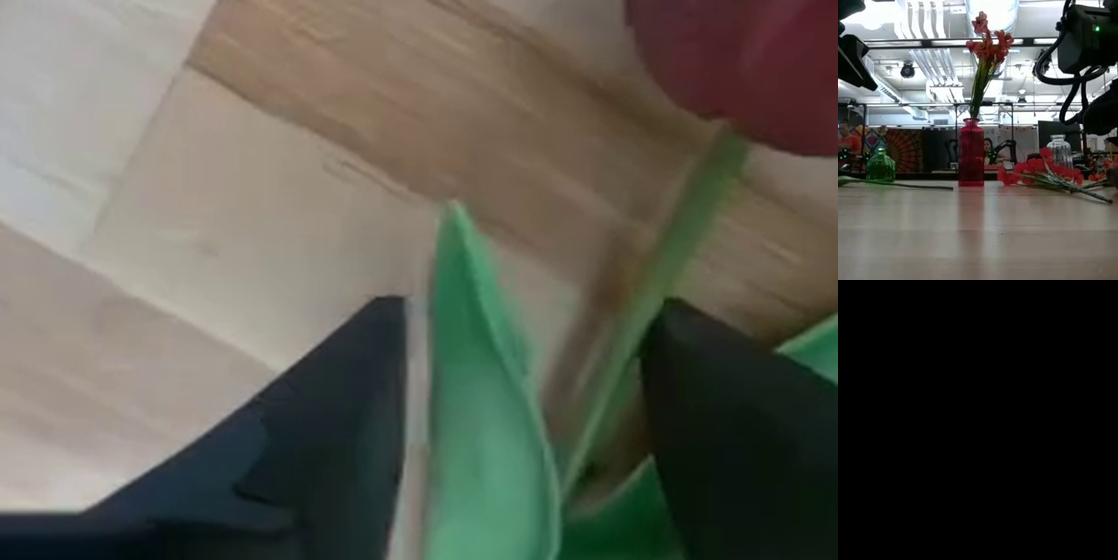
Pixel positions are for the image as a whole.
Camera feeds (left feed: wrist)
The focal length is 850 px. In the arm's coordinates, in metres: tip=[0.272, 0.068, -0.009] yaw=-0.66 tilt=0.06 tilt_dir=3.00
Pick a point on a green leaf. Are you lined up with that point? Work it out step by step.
Green leaf: pixel (482, 438)
Spot straight below the gripper: (542, 333)
Gap right in the picture ≈ -0.007 m
Gap up in the picture ≈ -0.011 m
Picture right, in the arm's axes = (cos(yaw), sin(yaw)) = (cos(-0.66), sin(-0.66)) = (0.790, -0.613)
Picture up, in the arm's axes = (-sin(yaw), cos(yaw)) = (0.613, 0.790)
Move = gap right · picture right + gap up · picture up = -0.007 · (0.790, -0.613) + (-0.011) · (0.613, 0.790) = (-0.012, -0.004) m
Target = tip + move = (0.272, 0.068) + (-0.012, -0.004) = (0.260, 0.064) m
Distance to move = √((-0.012)² + (-0.004)²) = 0.013 m
Lined up (within 0.02 m)? 0.013 < 0.02, so yes
